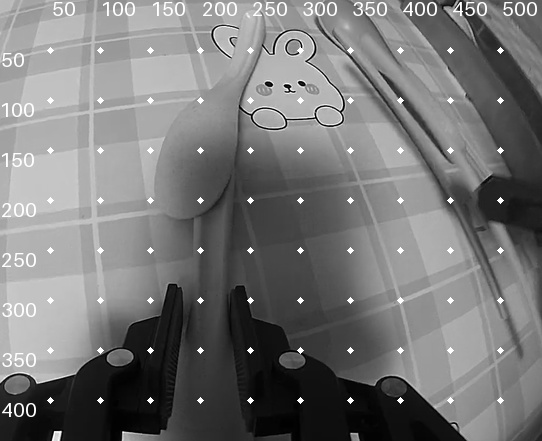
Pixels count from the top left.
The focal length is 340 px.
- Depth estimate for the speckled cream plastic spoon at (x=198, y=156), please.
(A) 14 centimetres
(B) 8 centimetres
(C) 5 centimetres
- A
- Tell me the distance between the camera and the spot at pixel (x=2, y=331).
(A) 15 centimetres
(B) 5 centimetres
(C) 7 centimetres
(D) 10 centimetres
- D
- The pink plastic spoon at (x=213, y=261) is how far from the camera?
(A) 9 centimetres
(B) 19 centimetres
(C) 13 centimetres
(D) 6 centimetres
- C
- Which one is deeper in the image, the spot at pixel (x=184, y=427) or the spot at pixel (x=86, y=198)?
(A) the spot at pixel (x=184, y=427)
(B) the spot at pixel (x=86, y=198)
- B
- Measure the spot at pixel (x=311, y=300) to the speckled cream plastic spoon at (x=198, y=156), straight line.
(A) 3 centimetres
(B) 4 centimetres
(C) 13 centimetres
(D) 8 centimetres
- D
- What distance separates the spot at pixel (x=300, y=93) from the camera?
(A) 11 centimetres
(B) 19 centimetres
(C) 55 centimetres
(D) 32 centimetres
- B
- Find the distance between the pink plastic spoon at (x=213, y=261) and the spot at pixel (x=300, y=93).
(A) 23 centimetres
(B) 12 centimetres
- B
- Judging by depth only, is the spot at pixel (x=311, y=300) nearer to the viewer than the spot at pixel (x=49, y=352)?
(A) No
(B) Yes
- A
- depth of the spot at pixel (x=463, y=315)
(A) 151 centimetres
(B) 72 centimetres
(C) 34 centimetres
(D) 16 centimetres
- D
